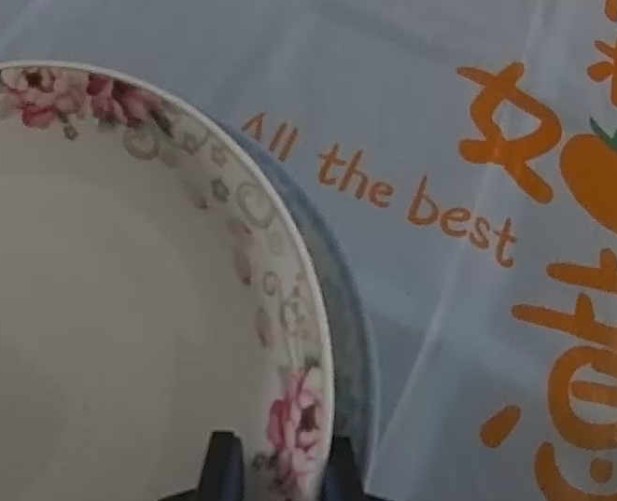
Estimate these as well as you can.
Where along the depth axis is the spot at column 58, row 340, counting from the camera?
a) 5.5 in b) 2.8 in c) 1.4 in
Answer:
a
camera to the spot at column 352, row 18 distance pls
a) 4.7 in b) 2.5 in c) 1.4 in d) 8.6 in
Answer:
d
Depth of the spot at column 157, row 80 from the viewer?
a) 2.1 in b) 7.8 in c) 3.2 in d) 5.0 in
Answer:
b
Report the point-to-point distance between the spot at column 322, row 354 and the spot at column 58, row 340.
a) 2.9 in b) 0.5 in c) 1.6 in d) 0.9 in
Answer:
a
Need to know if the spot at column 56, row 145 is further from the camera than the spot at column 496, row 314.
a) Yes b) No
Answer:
b
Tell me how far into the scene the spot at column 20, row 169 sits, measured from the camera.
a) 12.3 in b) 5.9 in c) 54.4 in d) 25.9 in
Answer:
b
